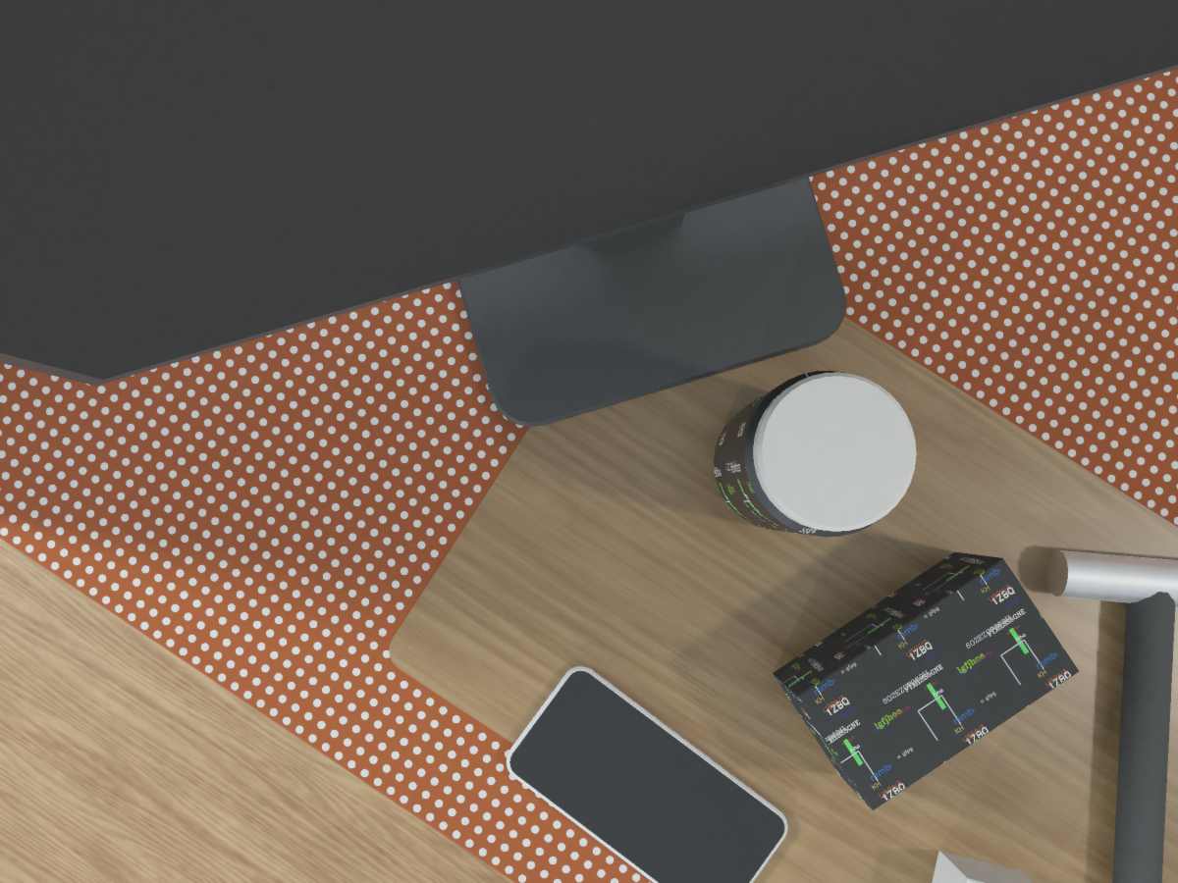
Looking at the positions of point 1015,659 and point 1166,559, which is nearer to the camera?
point 1015,659

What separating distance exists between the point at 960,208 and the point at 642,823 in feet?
1.35

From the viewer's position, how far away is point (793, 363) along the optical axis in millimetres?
630

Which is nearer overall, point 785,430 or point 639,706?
point 785,430

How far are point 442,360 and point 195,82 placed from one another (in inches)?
14.28

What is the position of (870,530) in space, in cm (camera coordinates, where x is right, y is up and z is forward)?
(16.8, -5.3, 62.4)

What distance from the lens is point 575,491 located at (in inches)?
24.62

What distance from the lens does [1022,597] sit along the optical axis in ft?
1.80

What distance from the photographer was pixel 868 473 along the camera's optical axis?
479 millimetres

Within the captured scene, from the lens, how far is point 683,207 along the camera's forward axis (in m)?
0.54

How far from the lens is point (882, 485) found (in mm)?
478

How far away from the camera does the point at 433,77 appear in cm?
30.9

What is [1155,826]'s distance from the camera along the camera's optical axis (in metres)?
0.59

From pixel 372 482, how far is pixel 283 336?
0.341 ft

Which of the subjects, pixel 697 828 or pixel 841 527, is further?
pixel 697 828

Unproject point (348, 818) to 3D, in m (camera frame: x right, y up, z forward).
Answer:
(-0.311, -0.487, 1.350)

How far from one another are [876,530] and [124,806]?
1.14 metres
